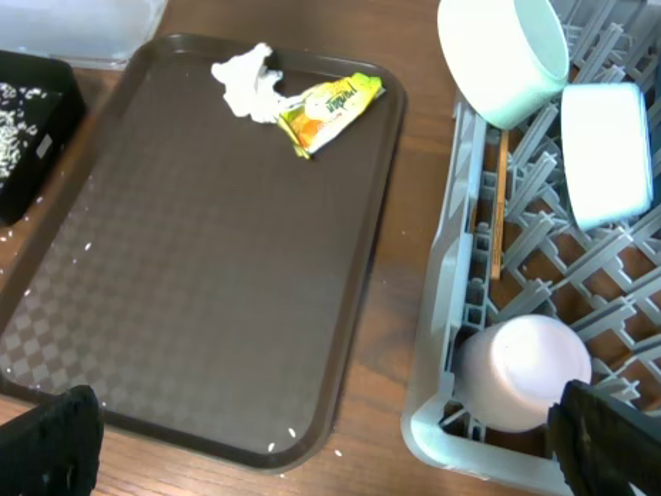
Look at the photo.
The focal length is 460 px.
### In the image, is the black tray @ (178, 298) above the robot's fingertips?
yes

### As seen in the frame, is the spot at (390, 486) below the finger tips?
yes

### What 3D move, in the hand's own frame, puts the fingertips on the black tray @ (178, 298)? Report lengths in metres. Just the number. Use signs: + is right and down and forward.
(-0.122, 0.127, 0.270)

